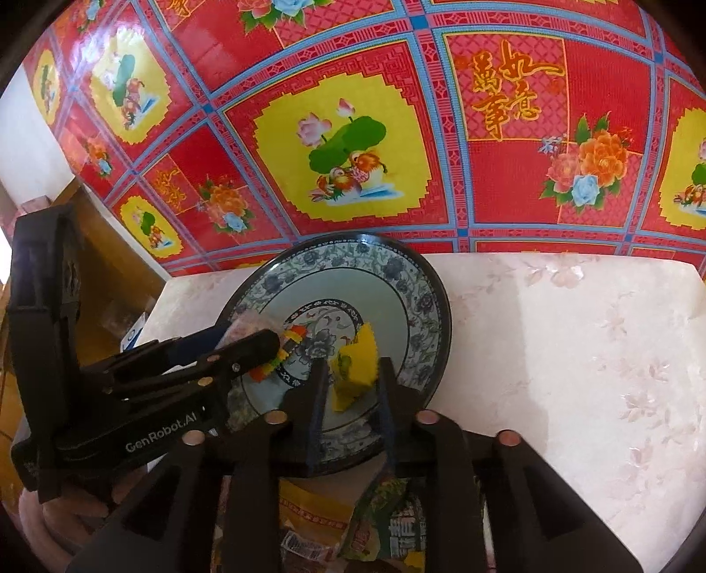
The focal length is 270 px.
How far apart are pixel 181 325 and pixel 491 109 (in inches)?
12.92

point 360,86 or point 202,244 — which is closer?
point 360,86

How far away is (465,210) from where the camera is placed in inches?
6.66

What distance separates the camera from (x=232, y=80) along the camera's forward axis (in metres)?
0.12

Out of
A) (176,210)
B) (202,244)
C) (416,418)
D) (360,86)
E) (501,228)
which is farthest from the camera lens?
(202,244)

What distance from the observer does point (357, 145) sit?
0.15 m

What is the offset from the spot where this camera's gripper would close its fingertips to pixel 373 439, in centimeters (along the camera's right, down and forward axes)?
(0.8, 3.3, -1.2)

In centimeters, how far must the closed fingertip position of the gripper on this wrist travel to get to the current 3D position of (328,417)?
3.7

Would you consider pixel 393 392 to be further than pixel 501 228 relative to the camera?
No

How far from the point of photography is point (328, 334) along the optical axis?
17.7 cm

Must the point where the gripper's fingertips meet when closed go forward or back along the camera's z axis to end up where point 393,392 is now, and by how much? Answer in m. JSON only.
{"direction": "back", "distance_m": 0.035}

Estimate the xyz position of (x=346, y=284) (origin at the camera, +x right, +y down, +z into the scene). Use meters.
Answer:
(-0.006, -0.008, 0.197)

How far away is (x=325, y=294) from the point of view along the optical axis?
0.20 meters

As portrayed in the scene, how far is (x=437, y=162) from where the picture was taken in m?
0.15

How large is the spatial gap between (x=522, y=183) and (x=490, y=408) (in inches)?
5.31

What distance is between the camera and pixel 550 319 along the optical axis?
12.8cm

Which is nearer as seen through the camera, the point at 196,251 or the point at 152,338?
the point at 152,338

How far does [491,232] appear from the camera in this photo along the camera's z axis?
0.579 ft

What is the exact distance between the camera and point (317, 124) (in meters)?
0.14

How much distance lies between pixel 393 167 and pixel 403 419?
14.5 centimetres

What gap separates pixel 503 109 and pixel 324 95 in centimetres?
10.1

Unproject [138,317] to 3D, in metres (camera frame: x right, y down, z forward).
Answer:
(-0.551, 0.055, 0.530)

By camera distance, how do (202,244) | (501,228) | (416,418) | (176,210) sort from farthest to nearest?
(202,244) → (176,210) → (501,228) → (416,418)

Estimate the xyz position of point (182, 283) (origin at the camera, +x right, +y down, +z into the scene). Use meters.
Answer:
(-0.227, -0.016, 0.307)

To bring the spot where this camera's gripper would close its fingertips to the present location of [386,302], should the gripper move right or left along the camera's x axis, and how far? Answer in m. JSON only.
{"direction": "right", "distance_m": 0.020}

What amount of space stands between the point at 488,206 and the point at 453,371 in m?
0.11

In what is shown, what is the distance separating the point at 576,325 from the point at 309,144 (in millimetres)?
201
